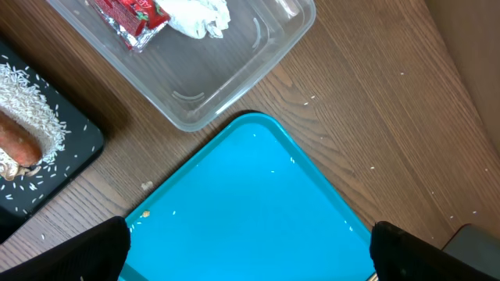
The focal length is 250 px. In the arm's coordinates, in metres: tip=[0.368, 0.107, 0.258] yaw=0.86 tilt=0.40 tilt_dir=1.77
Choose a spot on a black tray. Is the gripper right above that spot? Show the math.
Black tray: at (83, 141)
Going straight down, the gripper lands at: (202, 140)
Error right in the image ≈ -0.139 m
Error up in the image ≈ 0.003 m
Image right, in the arm's axes = (cos(yaw), sin(yaw)) = (cos(0.86), sin(0.86)) = (0.652, 0.758)
Image up, in the arm's axes = (-sin(yaw), cos(yaw)) = (-0.758, 0.652)
Move = error right * image right + error up * image up = -0.139 * (0.652, 0.758) + 0.003 * (-0.758, 0.652) = (-0.093, -0.103) m
Target = tip + move = (0.368, 0.107) + (-0.093, -0.103) = (0.275, 0.004) m
Distance to move = sqrt((-0.093)^2 + (-0.103)^2) = 0.139 m
Lined up (within 0.02 m)? 0.139 >= 0.02, so no
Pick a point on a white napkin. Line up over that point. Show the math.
White napkin: at (200, 16)
Going straight down, the gripper lands at: (202, 140)
Error right in the image ≈ -0.003 m
Error up in the image ≈ 0.144 m
Image right, in the arm's axes = (cos(yaw), sin(yaw)) = (cos(0.86), sin(0.86)) = (0.652, 0.758)
Image up, in the arm's axes = (-sin(yaw), cos(yaw)) = (-0.758, 0.652)
Move = error right * image right + error up * image up = -0.003 * (0.652, 0.758) + 0.144 * (-0.758, 0.652) = (-0.111, 0.092) m
Target = tip + move = (0.368, 0.107) + (-0.111, 0.092) = (0.257, 0.199) m
Distance to move = sqrt((-0.111)^2 + 0.092^2) = 0.144 m
Lined up already (within 0.02 m)? 0.144 >= 0.02, so no
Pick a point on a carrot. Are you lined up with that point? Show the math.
Carrot: at (19, 145)
Going straight down, the gripper lands at: (202, 140)
Error right in the image ≈ -0.199 m
Error up in the image ≈ 0.001 m
Image right, in the arm's axes = (cos(yaw), sin(yaw)) = (cos(0.86), sin(0.86)) = (0.652, 0.758)
Image up, in the arm's axes = (-sin(yaw), cos(yaw)) = (-0.758, 0.652)
Move = error right * image right + error up * image up = -0.199 * (0.652, 0.758) + 0.001 * (-0.758, 0.652) = (-0.131, -0.150) m
Target = tip + move = (0.368, 0.107) + (-0.131, -0.150) = (0.237, -0.043) m
Distance to move = sqrt((-0.131)^2 + (-0.150)^2) = 0.199 m
Lined up (within 0.02 m)? 0.199 >= 0.02, so no
